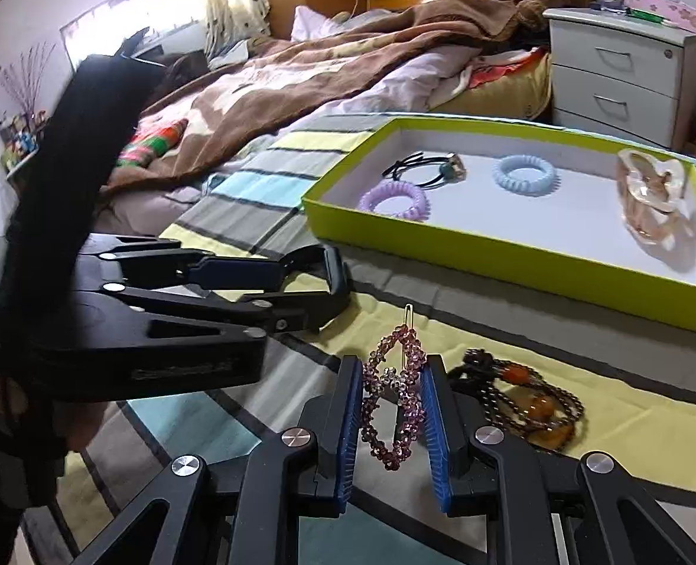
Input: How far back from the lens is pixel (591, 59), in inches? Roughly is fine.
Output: 26 in.
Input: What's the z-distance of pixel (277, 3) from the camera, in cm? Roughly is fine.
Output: 194 cm.
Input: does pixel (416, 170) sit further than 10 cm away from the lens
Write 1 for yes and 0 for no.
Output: 1
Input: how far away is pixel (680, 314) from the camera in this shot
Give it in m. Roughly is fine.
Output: 0.13 m.
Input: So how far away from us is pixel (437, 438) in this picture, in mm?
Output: 80 mm.
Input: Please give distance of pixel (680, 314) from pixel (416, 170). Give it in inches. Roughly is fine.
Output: 9 in.
